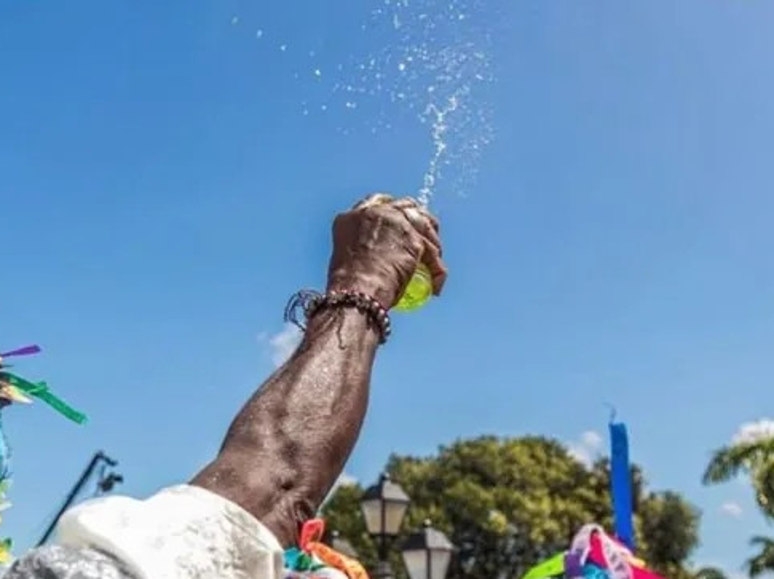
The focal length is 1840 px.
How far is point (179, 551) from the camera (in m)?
1.401
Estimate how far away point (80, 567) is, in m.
1.380
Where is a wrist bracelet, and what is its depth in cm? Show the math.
Pixel: (339, 300)
Opposite edges: (288, 302), (388, 315)
Span in pixels = √((388 − 288)² + (315 − 302)²) = 101 px
Physical span ≈ 9.0 cm
Distance = focal length × physical span ÷ span in pixels = 1840 × 9.0 ÷ 101 = 164.0 cm
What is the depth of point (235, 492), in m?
1.473
